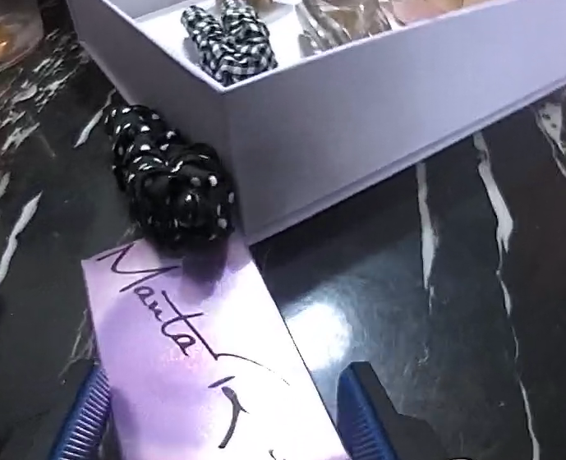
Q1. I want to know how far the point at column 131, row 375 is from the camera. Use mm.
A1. Depth: 121 mm.

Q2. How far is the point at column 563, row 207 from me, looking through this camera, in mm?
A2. Roughly 174 mm.

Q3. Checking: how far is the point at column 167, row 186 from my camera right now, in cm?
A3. Around 13.7 cm.

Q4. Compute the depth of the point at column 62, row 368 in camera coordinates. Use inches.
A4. The point at column 62, row 368 sits about 5.5 in away.

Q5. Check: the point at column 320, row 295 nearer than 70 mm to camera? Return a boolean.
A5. False

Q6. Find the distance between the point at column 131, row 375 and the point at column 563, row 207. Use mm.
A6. About 163 mm.

